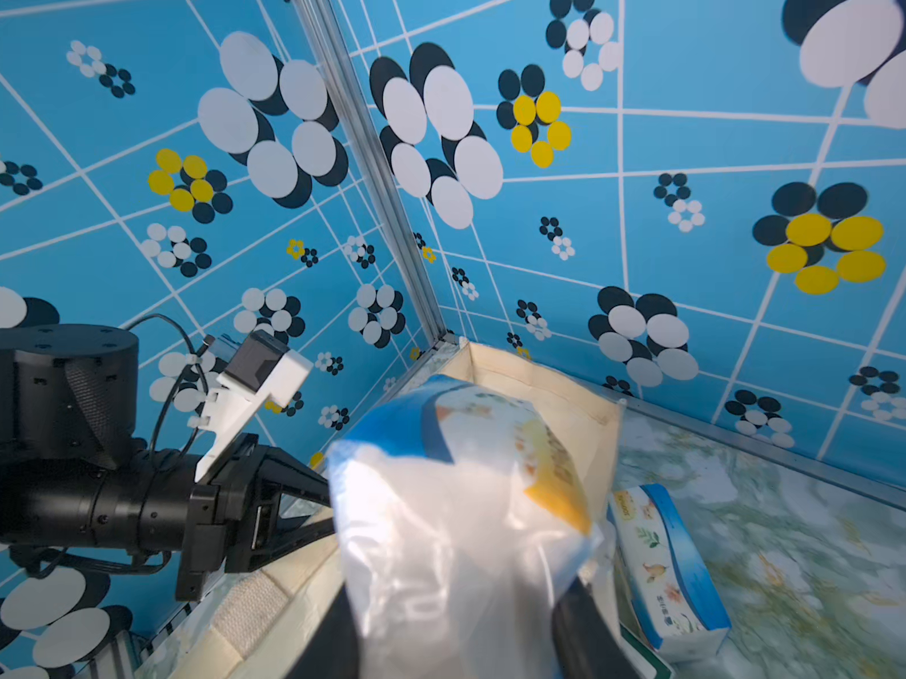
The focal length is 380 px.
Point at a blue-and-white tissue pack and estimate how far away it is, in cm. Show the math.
Position in the image: (680, 612)
Edge pixels: (629, 589), (700, 557)
Size in the image = √((700 − 629)² + (589 − 557)²) = 78 px
Physical size ≈ 7.5 cm
Distance = focal length × physical size / size in the image = 380 × 7.5 / 78 = 36.5 cm
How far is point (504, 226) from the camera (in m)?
0.62
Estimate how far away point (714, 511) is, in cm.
47.9
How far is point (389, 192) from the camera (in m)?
0.74
